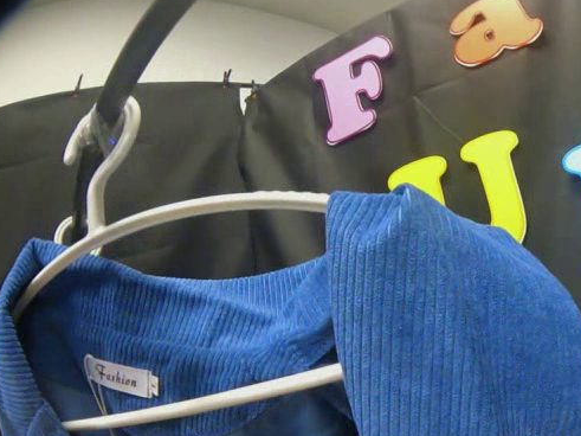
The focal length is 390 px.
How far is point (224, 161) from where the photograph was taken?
1.295 meters

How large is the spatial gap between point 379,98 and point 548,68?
1.459ft

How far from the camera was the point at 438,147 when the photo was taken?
80.5 cm

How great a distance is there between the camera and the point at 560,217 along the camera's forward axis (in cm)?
54.0

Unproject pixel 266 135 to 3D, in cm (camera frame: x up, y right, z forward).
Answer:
(30.7, -9.8, 125.6)

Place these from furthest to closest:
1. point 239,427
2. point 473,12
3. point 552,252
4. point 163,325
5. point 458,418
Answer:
1. point 473,12
2. point 552,252
3. point 163,325
4. point 239,427
5. point 458,418

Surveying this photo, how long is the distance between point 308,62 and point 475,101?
2.197 ft

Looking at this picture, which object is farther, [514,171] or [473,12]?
[473,12]

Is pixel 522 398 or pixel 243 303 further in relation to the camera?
pixel 243 303

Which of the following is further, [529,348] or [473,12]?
[473,12]

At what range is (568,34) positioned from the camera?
57.0 centimetres

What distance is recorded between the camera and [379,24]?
1.013 metres

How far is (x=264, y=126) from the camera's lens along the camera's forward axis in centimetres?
128.1

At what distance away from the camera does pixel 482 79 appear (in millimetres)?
735

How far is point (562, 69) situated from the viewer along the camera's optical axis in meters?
0.577

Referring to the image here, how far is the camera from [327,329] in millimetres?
147

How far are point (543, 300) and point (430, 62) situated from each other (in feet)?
3.009

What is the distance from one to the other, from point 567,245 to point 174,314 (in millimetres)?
621

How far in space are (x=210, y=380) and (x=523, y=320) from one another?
0.460 feet

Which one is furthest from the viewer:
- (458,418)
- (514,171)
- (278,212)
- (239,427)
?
(278,212)

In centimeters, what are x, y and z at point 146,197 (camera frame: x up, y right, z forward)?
(9.4, -46.5, 112.9)

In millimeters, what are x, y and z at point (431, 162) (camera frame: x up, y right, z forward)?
(146, 304, 808)

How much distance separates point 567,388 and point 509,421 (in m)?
0.030
